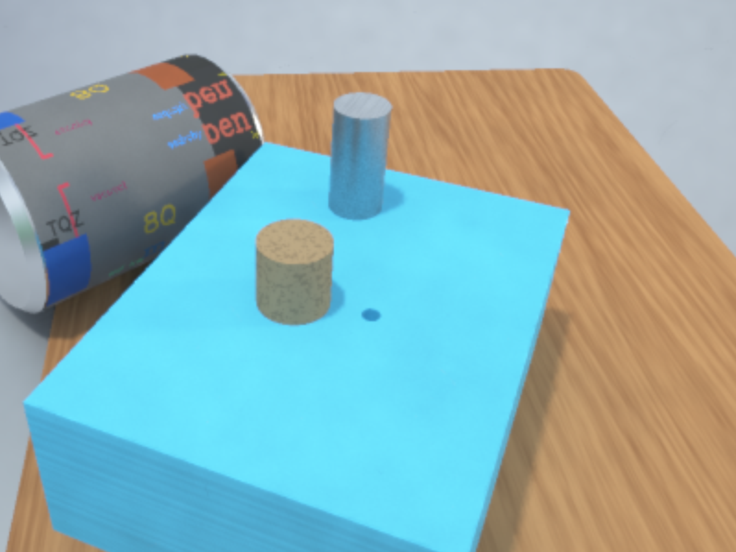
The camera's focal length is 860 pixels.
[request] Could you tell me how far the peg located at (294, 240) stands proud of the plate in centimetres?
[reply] 2
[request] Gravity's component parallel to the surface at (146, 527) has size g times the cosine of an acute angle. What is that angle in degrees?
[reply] 0
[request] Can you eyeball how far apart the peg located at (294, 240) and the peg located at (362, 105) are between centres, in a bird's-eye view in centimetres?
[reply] 6
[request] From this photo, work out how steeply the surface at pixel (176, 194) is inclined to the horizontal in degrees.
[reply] 80
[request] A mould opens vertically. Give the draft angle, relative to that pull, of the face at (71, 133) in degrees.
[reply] 66
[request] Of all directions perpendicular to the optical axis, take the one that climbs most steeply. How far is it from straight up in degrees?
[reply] 37
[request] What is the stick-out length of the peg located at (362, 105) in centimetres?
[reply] 4
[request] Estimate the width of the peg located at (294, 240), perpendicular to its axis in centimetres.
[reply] 2
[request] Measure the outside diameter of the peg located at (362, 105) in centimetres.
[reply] 2
